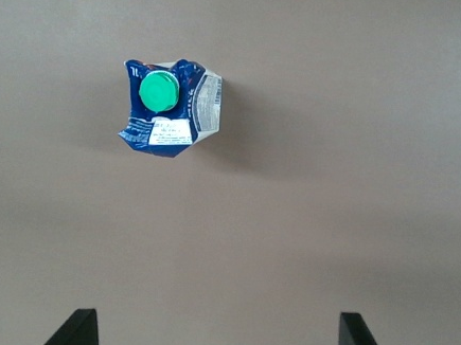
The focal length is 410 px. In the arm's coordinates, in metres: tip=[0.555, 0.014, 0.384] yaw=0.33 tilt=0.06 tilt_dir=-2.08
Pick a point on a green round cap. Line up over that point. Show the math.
Green round cap: pixel (158, 91)
Spot straight below the gripper: (251, 173)
Offset right in the image ≈ -0.068 m
Offset up in the image ≈ 0.100 m
Image right, in the arm's axes = (cos(yaw), sin(yaw)) = (cos(0.33), sin(0.33)) = (0.946, 0.324)
Image up, in the arm's axes = (-sin(yaw), cos(yaw)) = (-0.324, 0.946)
Move = offset right * image right + offset up * image up = -0.068 * (0.946, 0.324) + 0.100 * (-0.324, 0.946) = (-0.097, 0.073) m
Goal = tip + move = (0.555, 0.014) + (-0.097, 0.073) = (0.458, 0.087) m
Distance to move = sqrt((-0.097)^2 + 0.073^2) = 0.121 m
Lined up to begin with (within 0.02 m)? 0.121 >= 0.02, so no
